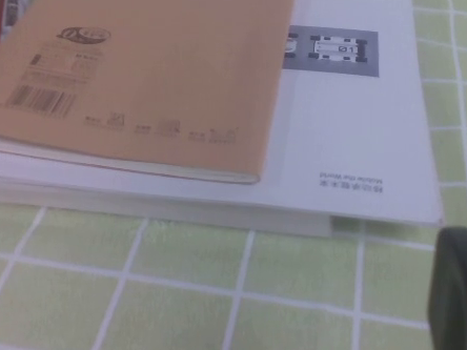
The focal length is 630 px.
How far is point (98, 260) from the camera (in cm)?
26.8
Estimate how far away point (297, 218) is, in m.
0.271
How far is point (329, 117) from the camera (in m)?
0.307
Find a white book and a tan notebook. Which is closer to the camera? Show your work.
White book: pixel (350, 155), depth ~ 28.7 cm
Tan notebook: pixel (142, 64), depth ~ 32.1 cm
Compare the depths: 28.7 < 32.1
Closer: white book
